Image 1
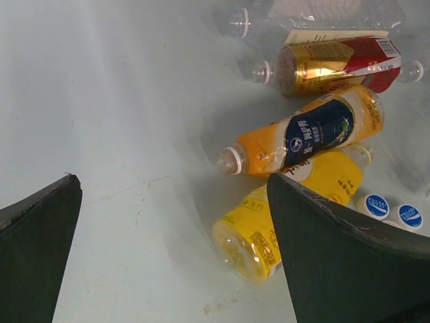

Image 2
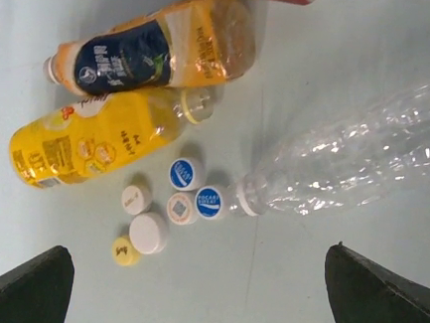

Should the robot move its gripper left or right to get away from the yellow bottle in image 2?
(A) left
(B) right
(B) right
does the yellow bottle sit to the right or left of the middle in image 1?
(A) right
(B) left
(A) right
